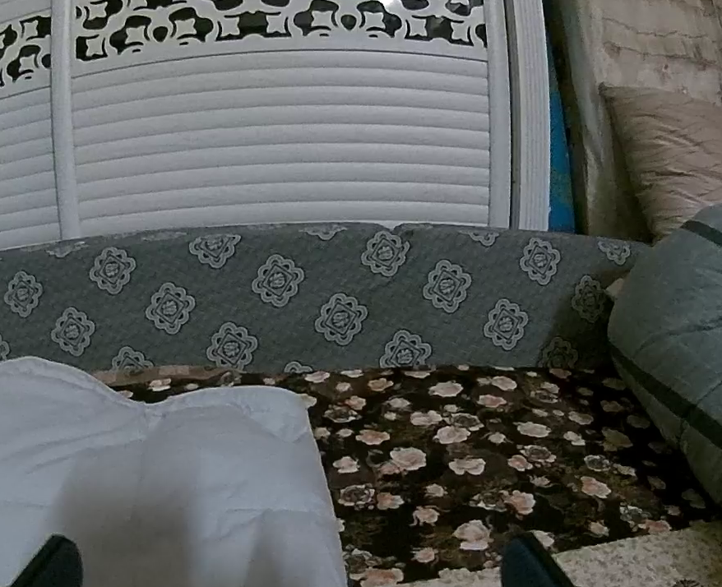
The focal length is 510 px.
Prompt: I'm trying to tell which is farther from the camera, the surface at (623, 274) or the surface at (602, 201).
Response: The surface at (602, 201)

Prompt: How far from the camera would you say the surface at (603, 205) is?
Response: 120.6 cm

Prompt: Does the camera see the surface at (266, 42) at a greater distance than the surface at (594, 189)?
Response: Nope

